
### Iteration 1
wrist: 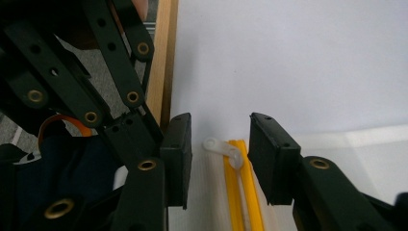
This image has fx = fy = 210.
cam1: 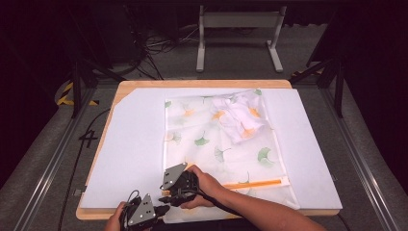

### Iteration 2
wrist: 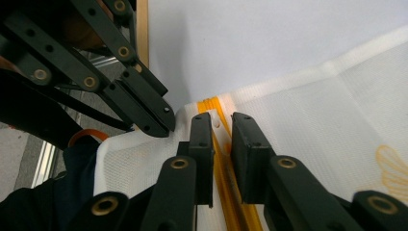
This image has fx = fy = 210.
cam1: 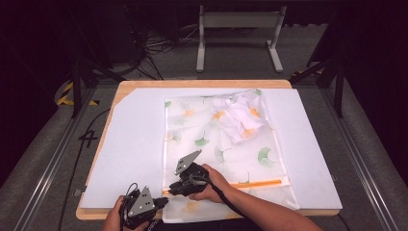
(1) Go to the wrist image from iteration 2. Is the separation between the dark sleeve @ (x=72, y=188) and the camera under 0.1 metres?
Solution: no
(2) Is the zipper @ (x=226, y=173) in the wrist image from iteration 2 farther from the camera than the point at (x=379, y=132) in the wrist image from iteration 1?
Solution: no
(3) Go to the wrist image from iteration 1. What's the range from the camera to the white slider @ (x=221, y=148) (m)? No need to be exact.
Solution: 0.13 metres
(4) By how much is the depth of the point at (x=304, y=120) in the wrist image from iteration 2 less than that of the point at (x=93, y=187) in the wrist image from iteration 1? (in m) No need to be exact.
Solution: 0.07 metres
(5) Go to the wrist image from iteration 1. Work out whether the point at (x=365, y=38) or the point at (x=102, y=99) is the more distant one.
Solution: the point at (x=365, y=38)
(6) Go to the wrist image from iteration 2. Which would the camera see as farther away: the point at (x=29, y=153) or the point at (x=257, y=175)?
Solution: the point at (x=29, y=153)
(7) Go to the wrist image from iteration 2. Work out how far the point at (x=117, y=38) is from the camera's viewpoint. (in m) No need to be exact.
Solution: 0.10 metres
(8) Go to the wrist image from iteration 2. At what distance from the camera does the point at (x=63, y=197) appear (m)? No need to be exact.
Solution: 0.20 metres
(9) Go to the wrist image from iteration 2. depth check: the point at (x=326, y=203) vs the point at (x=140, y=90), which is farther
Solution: the point at (x=140, y=90)
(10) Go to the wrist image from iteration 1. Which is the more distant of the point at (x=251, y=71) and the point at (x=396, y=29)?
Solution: the point at (x=396, y=29)
